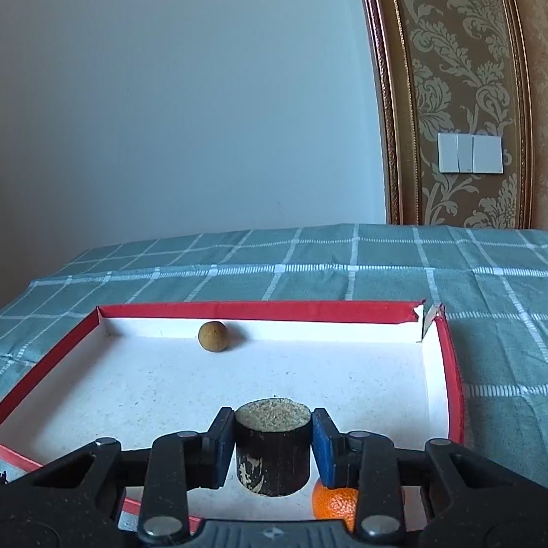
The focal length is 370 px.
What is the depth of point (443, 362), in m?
0.230
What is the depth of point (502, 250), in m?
0.429
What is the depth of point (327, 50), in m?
0.616
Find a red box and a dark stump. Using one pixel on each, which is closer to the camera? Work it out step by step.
Red box: at (449, 364), depth ≈ 21.6 cm
Dark stump: at (272, 452), depth ≈ 11.8 cm
Compare the depths: 11.8 < 21.6
Closer: dark stump
